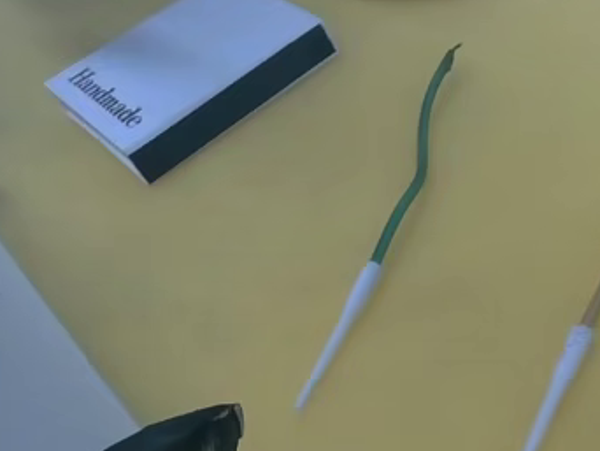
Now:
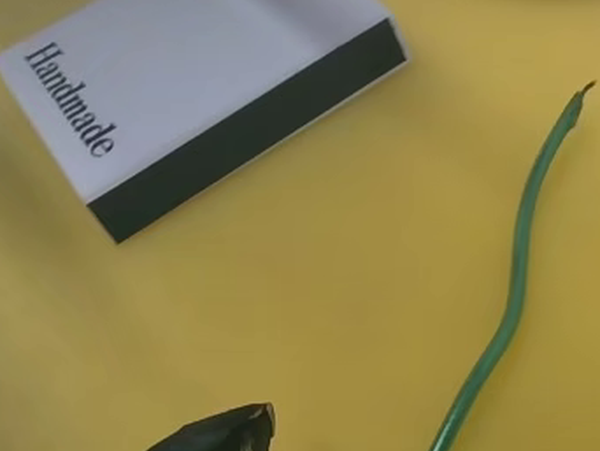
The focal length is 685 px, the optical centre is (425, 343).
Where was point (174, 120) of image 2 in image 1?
[181, 101]
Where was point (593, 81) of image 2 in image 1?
[460, 43]
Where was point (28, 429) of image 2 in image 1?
[102, 294]
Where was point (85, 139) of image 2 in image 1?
[120, 119]
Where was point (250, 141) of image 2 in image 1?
[235, 109]
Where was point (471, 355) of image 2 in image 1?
[393, 201]
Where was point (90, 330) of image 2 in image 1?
[137, 234]
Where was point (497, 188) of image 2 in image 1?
[403, 112]
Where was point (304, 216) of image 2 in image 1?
[277, 149]
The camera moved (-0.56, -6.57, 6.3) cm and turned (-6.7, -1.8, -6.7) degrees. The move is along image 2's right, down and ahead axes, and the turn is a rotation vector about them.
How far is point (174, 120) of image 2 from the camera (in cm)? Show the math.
Same point in image 1: (181, 101)
Lens distortion: small
Without the rotation = (181, 101) rotated by (6.7, 1.8, 6.7) degrees = (229, -18)
Parallax in y = -18 - 120 = -138 px
Pixels from centre = -18 - 343 = -361 px
Depth = (focal length * move down - pixels from centre * move ahead) / parallax = (685 * (-6.57) - (-361) * 6.3) / (-138) = (-4500.45 - (-2274.3)) / (-138) = -2226.15 / (-138) = 16.1 cm
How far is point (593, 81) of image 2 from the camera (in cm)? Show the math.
Same point in image 1: (460, 43)
Lens distortion: small
Without the rotation = (460, 43) rotated by (6.7, 1.8, 6.7) degrees = (526, -51)
Parallax in y = -51 - 81 = -132 px
Pixels from centre = -51 - 343 = -394 px
Depth = (focal length * move down - pixels from centre * move ahead) / parallax = (685 * (-6.57) - (-394) * 6.3) / (-132) = (-4500.45 - (-2482.2)) / (-132) = -2018.25 / (-132) = 15.3 cm
